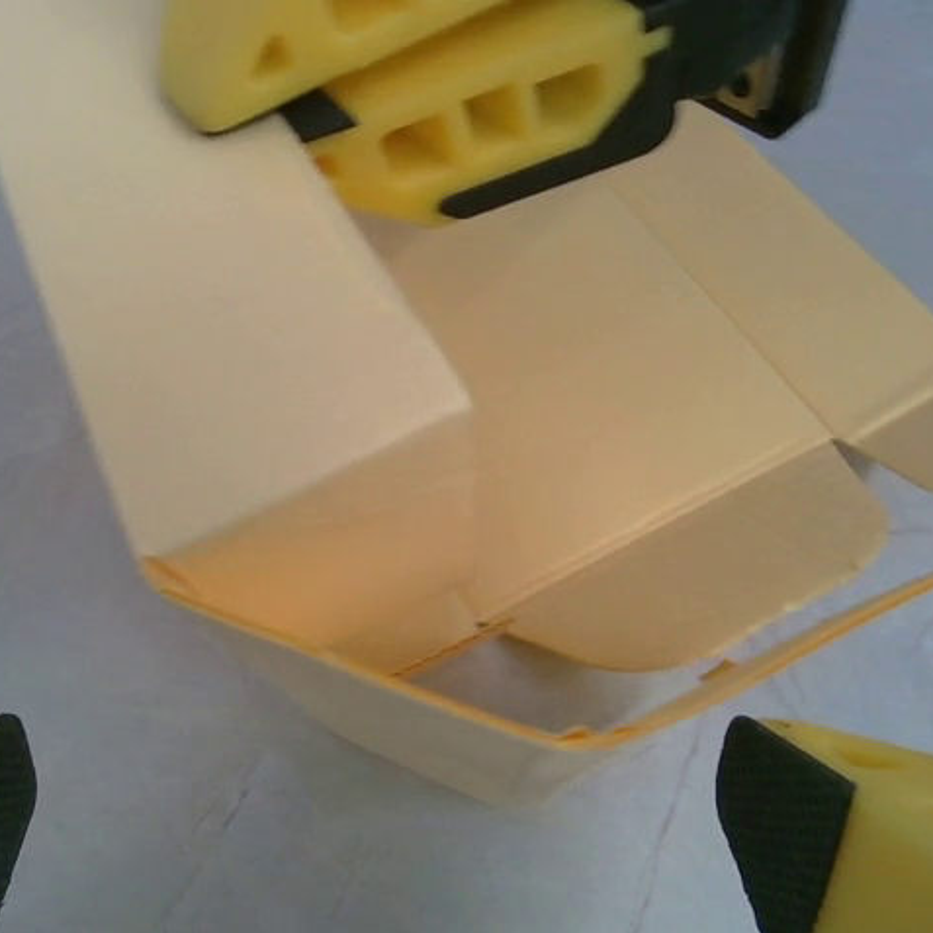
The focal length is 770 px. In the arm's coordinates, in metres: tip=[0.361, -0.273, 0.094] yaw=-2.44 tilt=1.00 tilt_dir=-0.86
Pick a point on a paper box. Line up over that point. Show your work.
Paper box: at (546, 421)
Going straight down, the gripper lands at: (376, 833)
Error right in the image ~ 0.045 m
Error up in the image ~ 0.095 m
Image right, in the arm's axes = (cos(yaw), sin(yaw)) = (cos(-2.44), sin(-2.44)) = (-0.764, -0.645)
Image up, in the arm's axes = (-sin(yaw), cos(yaw)) = (0.645, -0.764)
Move = error right * image right + error up * image up = 0.045 * (-0.764, -0.645) + 0.095 * (0.645, -0.764) = (0.027, -0.102) m
Target = tip + move = (0.361, -0.273) + (0.027, -0.102) = (0.388, -0.375) m
Length of the move = sqrt(0.027**2 + (-0.102)**2) = 0.106 m
Lined up before the move (within 0.02 m)? 0.106 >= 0.02, so no
